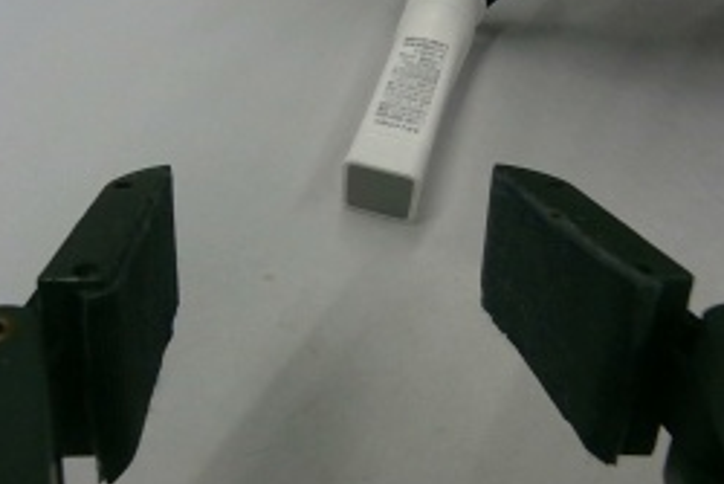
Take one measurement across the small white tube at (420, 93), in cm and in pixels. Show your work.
True size ≈ 1.9 cm
Edges: (379, 80), (445, 102)
Apparent size = √((445 - 379)² + (102 - 80)²) = 70 px
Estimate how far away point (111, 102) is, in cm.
20.9
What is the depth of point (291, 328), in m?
0.15
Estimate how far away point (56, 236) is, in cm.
17.2
